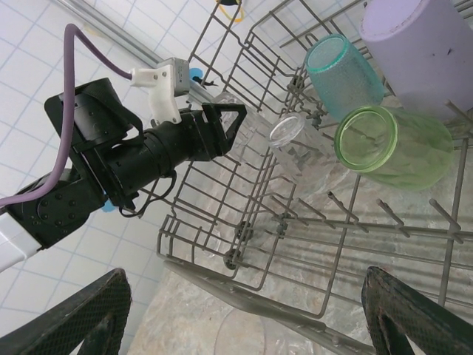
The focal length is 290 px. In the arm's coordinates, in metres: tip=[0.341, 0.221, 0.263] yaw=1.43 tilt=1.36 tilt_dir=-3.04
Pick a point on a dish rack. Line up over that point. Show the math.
Dish rack: at (263, 242)
Spot straight below the gripper: below the picture
Gap right in the picture ~ -0.226 m
Gap up in the picture ~ 0.233 m
Picture right, in the arm's axes = (cos(yaw), sin(yaw)) = (cos(1.43), sin(1.43)) = (0.140, 0.990)
Picture up, in the arm's axes = (-sin(yaw), cos(yaw)) = (-0.990, 0.140)
Move = gap right * picture right + gap up * picture up = -0.226 * (0.140, 0.990) + 0.233 * (-0.990, 0.140) = (-0.262, -0.191) m
Target = tip + move = (0.341, 0.221) + (-0.262, -0.191) = (0.079, 0.030) m
Distance to move = sqrt((-0.262)**2 + (-0.191)**2) = 0.324 m
Already lined up (within 0.02 m)? 0.324 >= 0.02, so no
